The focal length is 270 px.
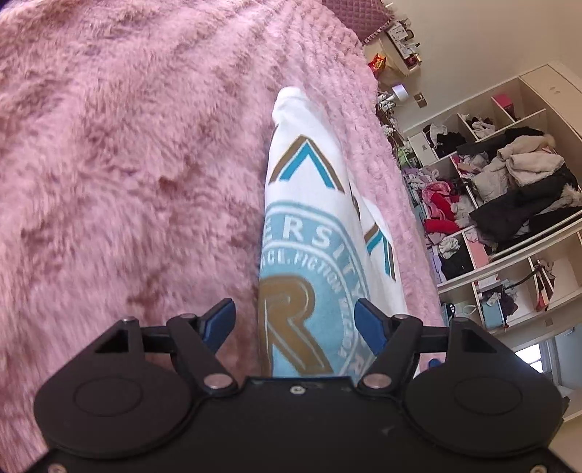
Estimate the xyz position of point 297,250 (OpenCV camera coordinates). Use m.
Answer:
(0.000, 0.006, 0.194)

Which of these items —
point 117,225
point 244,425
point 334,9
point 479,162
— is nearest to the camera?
point 244,425

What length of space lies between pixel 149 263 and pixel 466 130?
2.948 metres

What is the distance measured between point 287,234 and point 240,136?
111 mm

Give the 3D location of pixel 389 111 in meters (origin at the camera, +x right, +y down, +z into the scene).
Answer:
(0.573, -0.819, 1.526)

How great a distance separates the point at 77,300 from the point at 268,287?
12.1 cm

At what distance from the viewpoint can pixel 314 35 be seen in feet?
3.231

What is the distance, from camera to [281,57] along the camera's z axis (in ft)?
1.374

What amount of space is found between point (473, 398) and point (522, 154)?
243.1 centimetres

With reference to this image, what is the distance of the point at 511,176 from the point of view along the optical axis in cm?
166.0

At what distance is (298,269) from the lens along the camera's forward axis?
7.41 inches

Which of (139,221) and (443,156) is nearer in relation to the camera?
(139,221)

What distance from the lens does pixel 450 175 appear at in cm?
222.2

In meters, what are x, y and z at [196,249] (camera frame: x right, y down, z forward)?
(-0.062, 0.005, 0.160)

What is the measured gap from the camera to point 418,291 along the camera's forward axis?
0.452 metres

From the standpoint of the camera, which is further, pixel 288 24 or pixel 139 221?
pixel 288 24

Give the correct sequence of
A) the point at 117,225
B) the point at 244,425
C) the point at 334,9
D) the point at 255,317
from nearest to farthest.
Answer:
the point at 244,425, the point at 117,225, the point at 255,317, the point at 334,9

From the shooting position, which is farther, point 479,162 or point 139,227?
point 479,162

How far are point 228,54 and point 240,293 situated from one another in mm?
284

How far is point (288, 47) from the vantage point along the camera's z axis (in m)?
0.487

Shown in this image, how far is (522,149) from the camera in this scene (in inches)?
62.58

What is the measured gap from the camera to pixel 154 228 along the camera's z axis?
14.0 centimetres

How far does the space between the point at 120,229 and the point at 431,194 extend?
7.889ft
